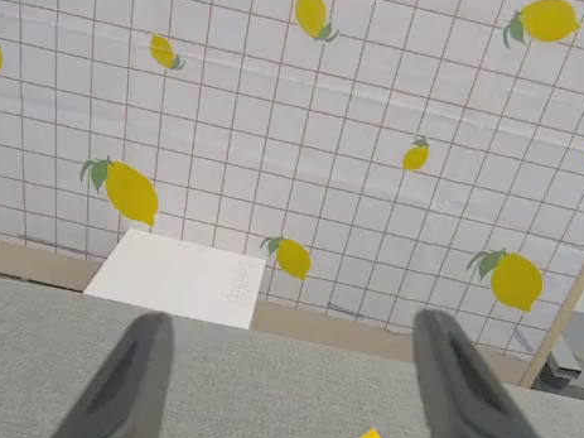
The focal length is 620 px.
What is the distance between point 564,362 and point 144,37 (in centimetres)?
82.0

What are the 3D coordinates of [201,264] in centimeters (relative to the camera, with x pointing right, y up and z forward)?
(-13.6, -6.8, 91.2)

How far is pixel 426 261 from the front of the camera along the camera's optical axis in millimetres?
942

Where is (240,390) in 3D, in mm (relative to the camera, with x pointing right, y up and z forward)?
(-32, -106, 373)

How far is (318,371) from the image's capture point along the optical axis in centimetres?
40.9

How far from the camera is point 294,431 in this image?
0.347m

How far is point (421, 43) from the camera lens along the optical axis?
31.93 inches

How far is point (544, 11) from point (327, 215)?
1.238 feet

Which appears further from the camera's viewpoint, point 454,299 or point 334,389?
point 454,299

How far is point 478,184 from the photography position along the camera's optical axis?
0.883 metres

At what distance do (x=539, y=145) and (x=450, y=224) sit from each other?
156 mm

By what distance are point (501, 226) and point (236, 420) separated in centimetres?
66.2

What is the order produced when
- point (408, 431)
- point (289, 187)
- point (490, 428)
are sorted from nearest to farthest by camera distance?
1. point (490, 428)
2. point (408, 431)
3. point (289, 187)

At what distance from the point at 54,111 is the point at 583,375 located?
100.7 cm

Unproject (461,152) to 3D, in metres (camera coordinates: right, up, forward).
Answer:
(0.230, 0.090, 0.867)

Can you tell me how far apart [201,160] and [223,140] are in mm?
46

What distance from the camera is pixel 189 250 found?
3.084 feet

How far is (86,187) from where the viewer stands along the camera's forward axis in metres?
0.931

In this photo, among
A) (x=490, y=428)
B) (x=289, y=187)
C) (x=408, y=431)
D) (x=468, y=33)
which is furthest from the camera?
(x=289, y=187)

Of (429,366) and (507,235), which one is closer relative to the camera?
(429,366)

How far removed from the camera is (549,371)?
1.037 meters

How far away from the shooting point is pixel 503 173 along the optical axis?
2.870ft

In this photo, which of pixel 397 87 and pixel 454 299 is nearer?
pixel 397 87
